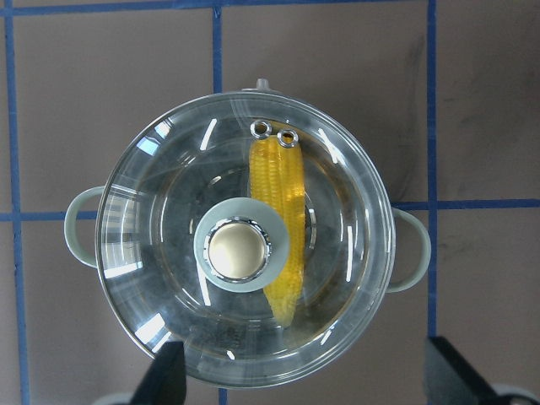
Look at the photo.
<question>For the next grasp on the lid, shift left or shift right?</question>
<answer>left</answer>
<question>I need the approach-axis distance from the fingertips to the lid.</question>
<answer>100 millimeters</answer>
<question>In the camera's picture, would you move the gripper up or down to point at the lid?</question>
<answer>up</answer>
